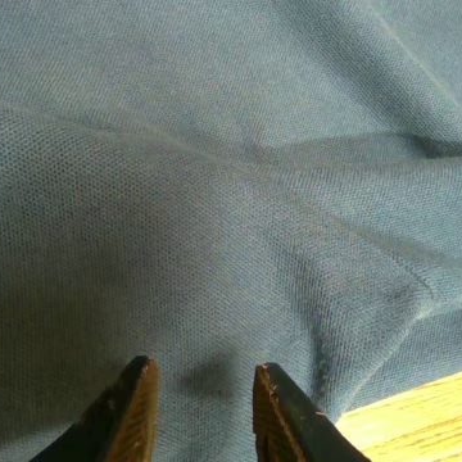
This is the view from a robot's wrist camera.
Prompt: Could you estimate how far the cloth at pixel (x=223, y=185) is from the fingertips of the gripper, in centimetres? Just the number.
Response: 5.7

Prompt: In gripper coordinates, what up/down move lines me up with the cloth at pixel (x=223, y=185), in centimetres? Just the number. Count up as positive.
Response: 2.9

